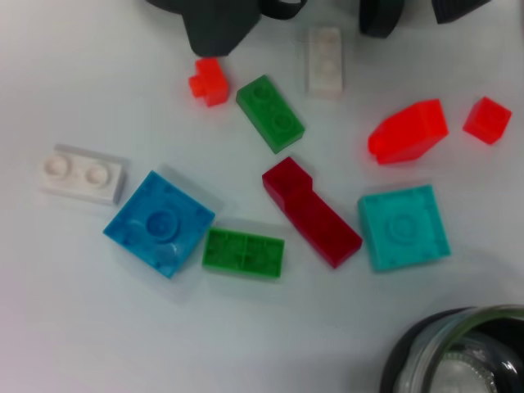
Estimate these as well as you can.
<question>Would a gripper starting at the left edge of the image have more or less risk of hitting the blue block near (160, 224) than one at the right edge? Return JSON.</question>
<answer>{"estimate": "more"}</answer>
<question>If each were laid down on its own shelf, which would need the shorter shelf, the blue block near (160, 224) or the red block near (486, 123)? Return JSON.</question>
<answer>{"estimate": "the red block"}</answer>
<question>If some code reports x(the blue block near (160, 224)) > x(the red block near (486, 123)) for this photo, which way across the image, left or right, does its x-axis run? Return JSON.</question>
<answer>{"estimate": "left"}</answer>
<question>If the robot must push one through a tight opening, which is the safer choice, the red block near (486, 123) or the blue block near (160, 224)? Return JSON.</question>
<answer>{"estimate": "the red block"}</answer>
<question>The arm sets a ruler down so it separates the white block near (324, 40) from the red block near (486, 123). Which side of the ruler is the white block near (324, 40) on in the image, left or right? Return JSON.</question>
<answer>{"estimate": "left"}</answer>
